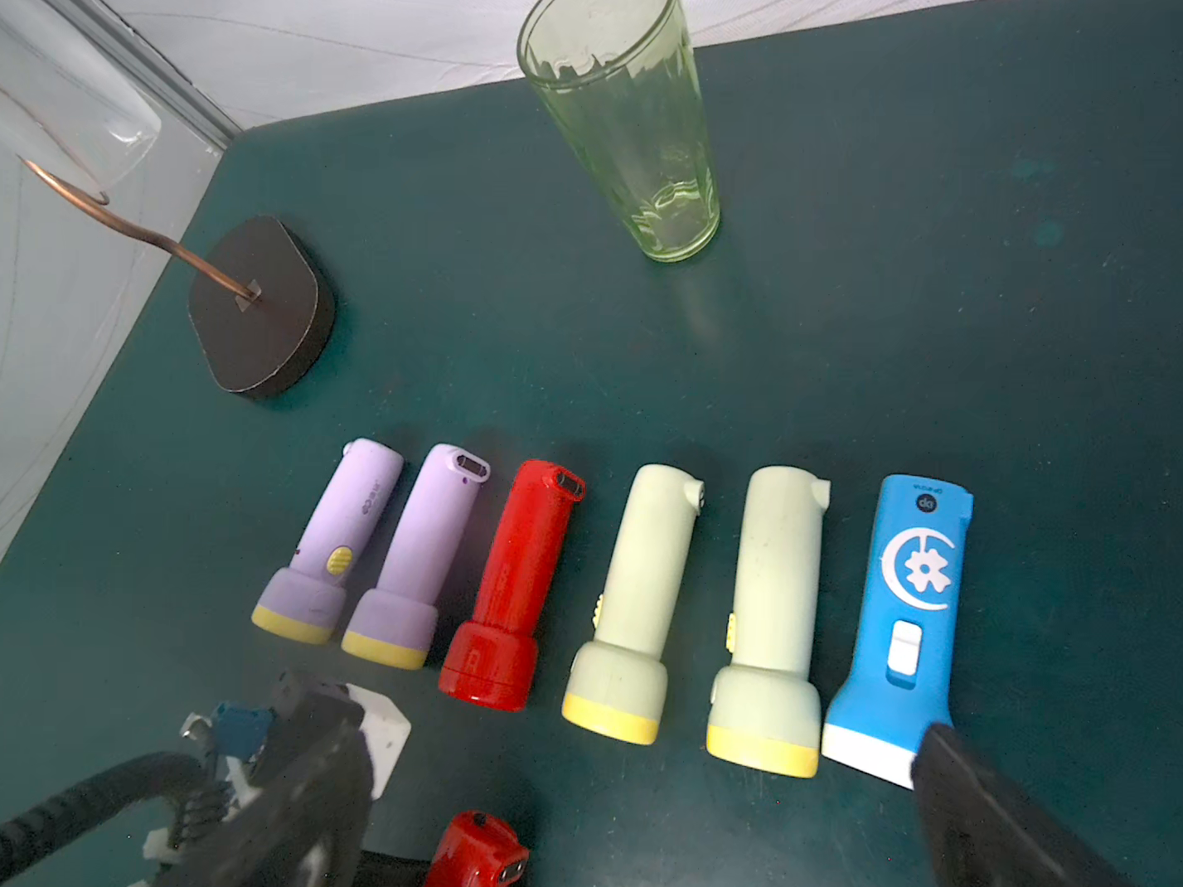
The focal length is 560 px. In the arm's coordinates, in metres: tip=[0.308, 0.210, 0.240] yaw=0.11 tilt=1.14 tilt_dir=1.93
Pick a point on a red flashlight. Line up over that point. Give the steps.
Red flashlight: pixel (489, 666)
Going straight down, the gripper lands at: (859, 831)
Offset right in the image ≈ -0.152 m
Offset up in the image ≈ 0.064 m
Image right, in the arm's axes = (cos(yaw), sin(yaw)) = (cos(0.11), sin(0.11)) = (0.994, 0.110)
Image up, in the arm's axes = (-sin(yaw), cos(yaw)) = (-0.110, 0.994)
Move = offset right * image right + offset up * image up = -0.152 * (0.994, 0.110) + 0.064 * (-0.110, 0.994) = (-0.158, 0.047) m
Target = tip + move = (0.308, 0.210) + (-0.158, 0.047) = (0.150, 0.257) m
Length of the move = sqrt((-0.158)^2 + 0.047^2) = 0.165 m
Lined up already (within 0.02 m)? 0.165 >= 0.02, so no
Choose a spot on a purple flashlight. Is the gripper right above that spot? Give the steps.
Purple flashlight: pixel (395, 614)
Going straight down, the gripper lands at: (859, 831)
Offset right in the image ≈ -0.208 m
Offset up in the image ≈ 0.091 m
Image right, in the arm's axes = (cos(yaw), sin(yaw)) = (cos(0.11), sin(0.11)) = (0.994, 0.110)
Image up, in the arm's axes = (-sin(yaw), cos(yaw)) = (-0.110, 0.994)
Move = offset right * image right + offset up * image up = -0.208 * (0.994, 0.110) + 0.091 * (-0.110, 0.994) = (-0.217, 0.068) m
Target = tip + move = (0.308, 0.210) + (-0.217, 0.068) = (0.091, 0.278) m
Length of the move = sqrt((-0.217)^2 + 0.068^2) = 0.227 m
Lined up (within 0.02 m)? 0.227 >= 0.02, so no
